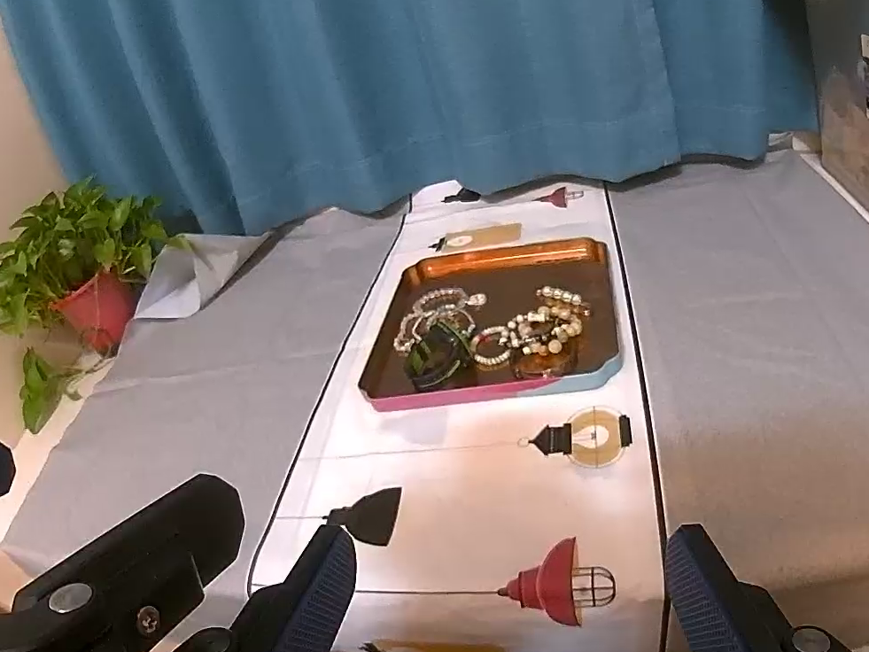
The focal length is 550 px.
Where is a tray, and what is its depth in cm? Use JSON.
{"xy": [507, 275], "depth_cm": 64.5}
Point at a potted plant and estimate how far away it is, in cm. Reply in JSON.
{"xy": [79, 248], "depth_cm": 65.3}
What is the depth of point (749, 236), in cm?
59.8
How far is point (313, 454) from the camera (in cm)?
48.3
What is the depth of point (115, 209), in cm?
65.5
